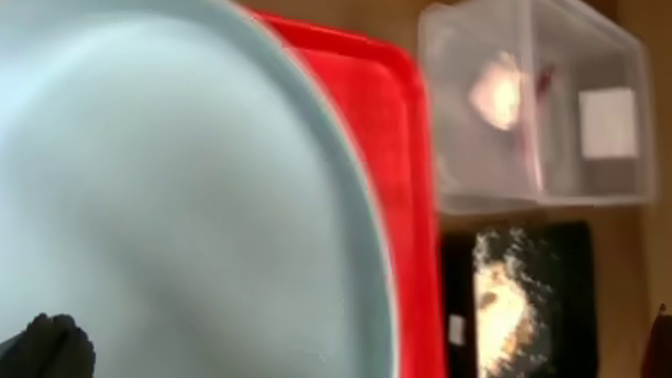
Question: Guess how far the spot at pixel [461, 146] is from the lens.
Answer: Approx. 48.0 cm

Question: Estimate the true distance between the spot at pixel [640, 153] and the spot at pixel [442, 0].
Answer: Approx. 30.8 cm

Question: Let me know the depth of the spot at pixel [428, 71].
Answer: Approx. 48.6 cm

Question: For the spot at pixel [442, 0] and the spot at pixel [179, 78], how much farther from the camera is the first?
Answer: Approx. 32.6 cm

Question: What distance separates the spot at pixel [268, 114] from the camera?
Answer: Approx. 18.1 cm

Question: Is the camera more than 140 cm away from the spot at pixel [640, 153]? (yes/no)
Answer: No

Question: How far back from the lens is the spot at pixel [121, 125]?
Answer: Approx. 19.1 cm

